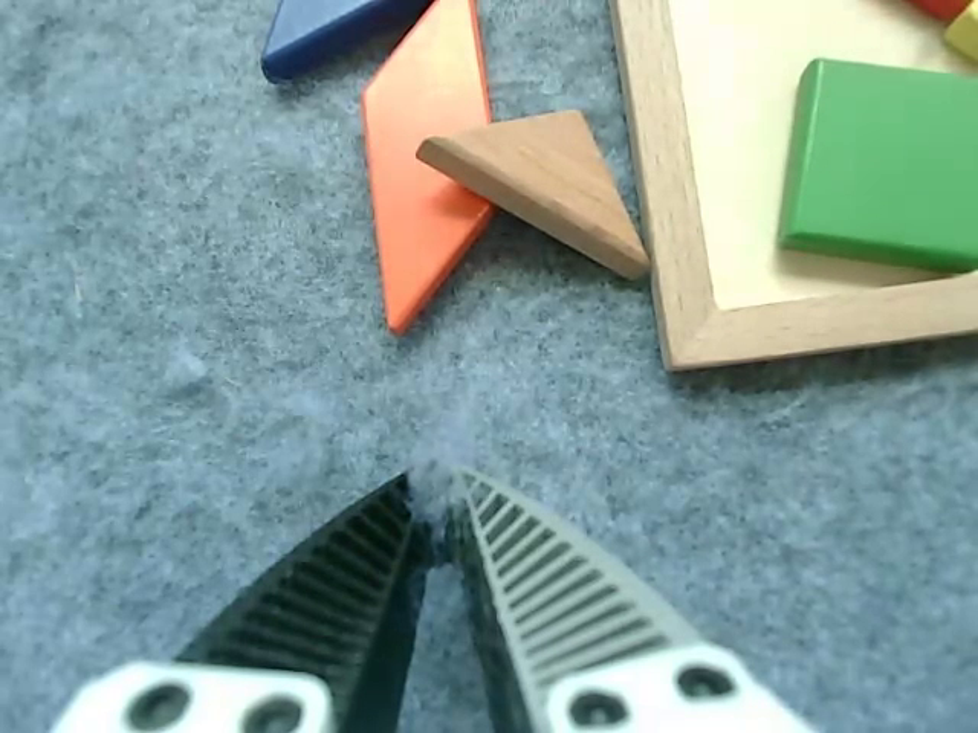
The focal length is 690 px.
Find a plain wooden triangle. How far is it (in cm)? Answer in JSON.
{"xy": [537, 176], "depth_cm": 12.1}
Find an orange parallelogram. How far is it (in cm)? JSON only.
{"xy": [425, 173], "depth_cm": 13.0}
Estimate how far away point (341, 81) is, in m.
0.14
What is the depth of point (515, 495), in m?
0.11
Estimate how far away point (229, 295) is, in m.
0.14
